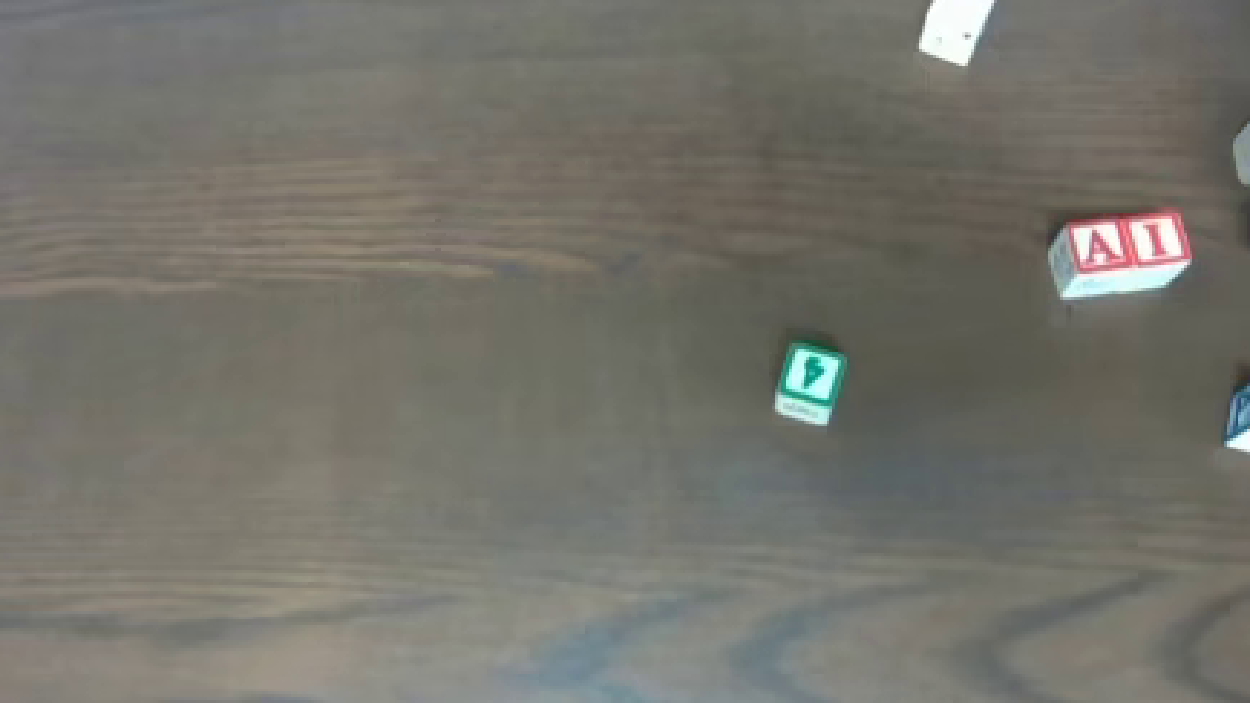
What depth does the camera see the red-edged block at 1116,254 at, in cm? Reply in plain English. It's about 48.0 centimetres away.
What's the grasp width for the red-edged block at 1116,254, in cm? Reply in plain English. Probably around 3.7 centimetres.
